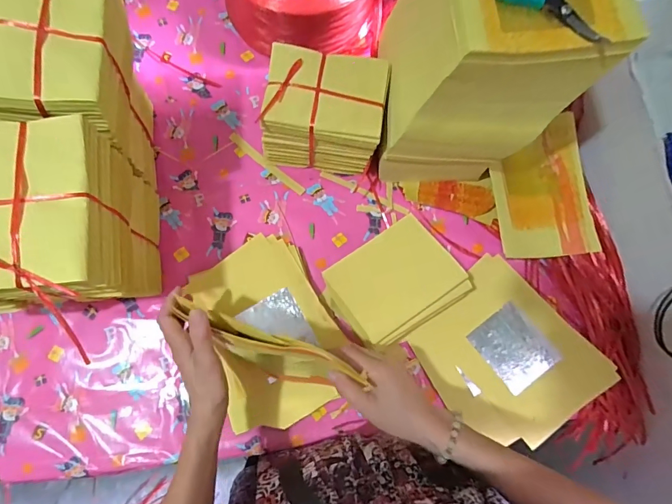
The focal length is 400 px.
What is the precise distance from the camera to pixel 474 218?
2.194ft

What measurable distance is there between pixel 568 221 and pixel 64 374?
0.787 m

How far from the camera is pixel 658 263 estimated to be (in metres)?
0.595

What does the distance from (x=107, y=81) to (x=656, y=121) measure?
69.8 cm

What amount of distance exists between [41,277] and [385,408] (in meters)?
0.362

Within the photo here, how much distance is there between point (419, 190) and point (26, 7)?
55.9 cm

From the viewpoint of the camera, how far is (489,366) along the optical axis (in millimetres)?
618

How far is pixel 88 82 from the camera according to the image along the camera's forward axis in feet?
1.244

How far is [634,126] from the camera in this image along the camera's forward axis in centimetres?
62.7

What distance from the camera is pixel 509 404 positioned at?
0.602m

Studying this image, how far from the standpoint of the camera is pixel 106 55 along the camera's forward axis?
0.397 m

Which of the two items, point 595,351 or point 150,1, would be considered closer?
point 595,351

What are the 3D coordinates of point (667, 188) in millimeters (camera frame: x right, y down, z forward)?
(434, -83, 576)

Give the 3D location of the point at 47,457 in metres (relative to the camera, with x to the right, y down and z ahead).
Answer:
(-0.398, 0.283, 0.523)

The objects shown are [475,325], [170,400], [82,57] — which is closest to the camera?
[82,57]

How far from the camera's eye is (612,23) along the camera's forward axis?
403 millimetres

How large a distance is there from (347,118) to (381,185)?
6.36 inches

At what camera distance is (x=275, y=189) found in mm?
653

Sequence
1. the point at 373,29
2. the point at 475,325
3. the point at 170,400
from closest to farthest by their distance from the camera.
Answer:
the point at 170,400 → the point at 475,325 → the point at 373,29

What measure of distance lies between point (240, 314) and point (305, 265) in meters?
0.126

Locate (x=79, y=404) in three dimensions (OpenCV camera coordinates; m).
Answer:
(-0.364, 0.215, 0.541)

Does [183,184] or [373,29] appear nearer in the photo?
[183,184]

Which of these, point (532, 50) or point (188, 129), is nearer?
point (532, 50)
